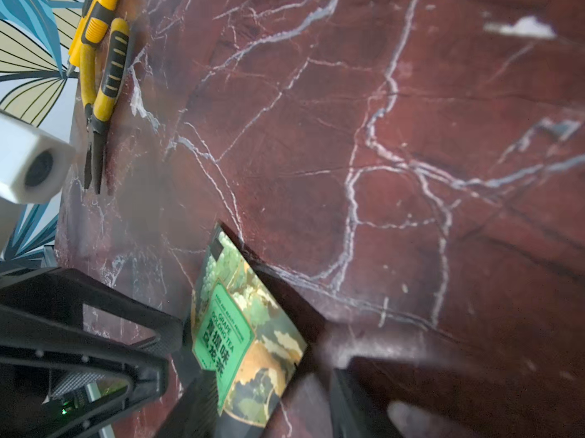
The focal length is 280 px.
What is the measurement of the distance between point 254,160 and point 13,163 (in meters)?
0.100

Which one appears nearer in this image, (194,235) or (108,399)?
(108,399)

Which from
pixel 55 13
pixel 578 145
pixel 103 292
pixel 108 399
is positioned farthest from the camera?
pixel 55 13

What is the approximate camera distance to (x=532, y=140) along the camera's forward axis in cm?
7.3

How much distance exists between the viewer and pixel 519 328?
72 millimetres

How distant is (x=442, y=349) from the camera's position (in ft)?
0.269

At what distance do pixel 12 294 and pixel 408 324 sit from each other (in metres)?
0.169

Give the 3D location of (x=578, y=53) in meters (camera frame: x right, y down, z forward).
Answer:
(0.064, -0.035, 0.069)

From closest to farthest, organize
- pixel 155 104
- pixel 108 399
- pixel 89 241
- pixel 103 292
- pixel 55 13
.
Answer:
pixel 108 399 → pixel 103 292 → pixel 155 104 → pixel 89 241 → pixel 55 13

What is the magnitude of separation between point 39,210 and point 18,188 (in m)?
0.439

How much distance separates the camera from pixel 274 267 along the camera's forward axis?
0.123 m

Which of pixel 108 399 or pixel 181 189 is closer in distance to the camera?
pixel 108 399

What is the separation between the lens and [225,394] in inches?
4.96

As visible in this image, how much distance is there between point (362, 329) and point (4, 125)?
0.516 feet

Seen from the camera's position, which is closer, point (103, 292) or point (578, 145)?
point (578, 145)

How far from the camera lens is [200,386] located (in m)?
0.080

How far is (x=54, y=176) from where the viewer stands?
127 millimetres

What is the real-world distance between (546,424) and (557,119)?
66mm

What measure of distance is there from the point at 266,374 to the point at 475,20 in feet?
0.427

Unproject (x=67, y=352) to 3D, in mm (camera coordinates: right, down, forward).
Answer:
(-87, 48, 101)

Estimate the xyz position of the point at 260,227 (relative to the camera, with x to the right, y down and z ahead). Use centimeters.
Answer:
(-1.6, 0.4, 12.9)

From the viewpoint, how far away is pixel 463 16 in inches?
3.30

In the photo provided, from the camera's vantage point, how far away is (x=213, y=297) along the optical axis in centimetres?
14.0
